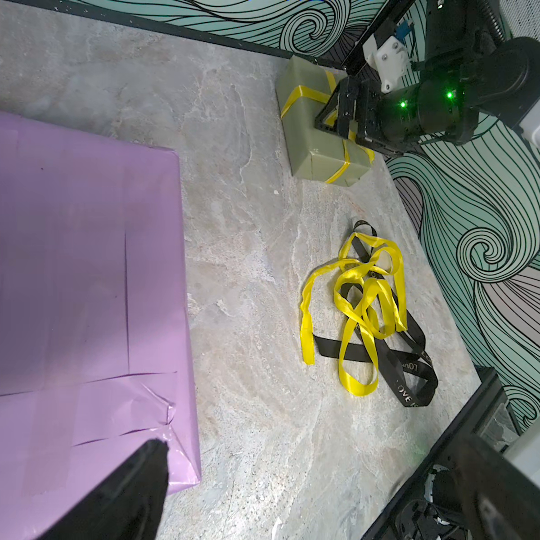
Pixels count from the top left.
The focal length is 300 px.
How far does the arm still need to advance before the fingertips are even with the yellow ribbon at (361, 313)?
Approximately 13.3 in.
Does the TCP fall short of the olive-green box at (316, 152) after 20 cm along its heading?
yes
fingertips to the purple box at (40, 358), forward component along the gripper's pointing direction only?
Something like 2.7 in.
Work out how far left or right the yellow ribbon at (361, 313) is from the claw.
Roughly 3.0 in right.
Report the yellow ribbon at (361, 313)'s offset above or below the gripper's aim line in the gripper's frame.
Go 7.0 in down.
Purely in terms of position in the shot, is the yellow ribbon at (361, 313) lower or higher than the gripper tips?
In the shot, the yellow ribbon at (361, 313) appears higher than the gripper tips.
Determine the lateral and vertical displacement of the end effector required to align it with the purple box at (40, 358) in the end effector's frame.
It's 6.0 in left and 1.0 in down in the gripper's frame.
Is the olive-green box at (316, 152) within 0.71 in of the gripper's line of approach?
no
